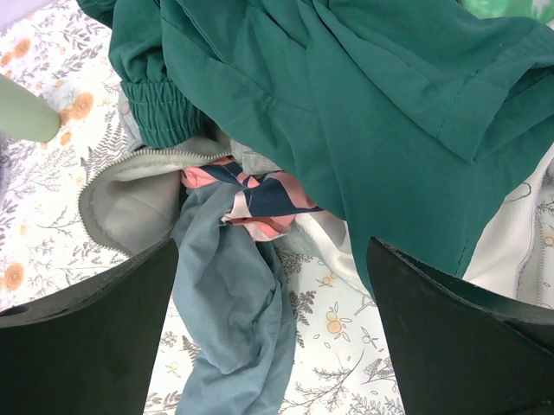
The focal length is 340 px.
- Where in the image can you see a slate-blue cloth?
- (229, 302)
- What is the depth value of the dark teal garment at (381, 112)? Reply in plain English.
- Measured from the camera, the dark teal garment at (381, 112) is 17.0 cm away.
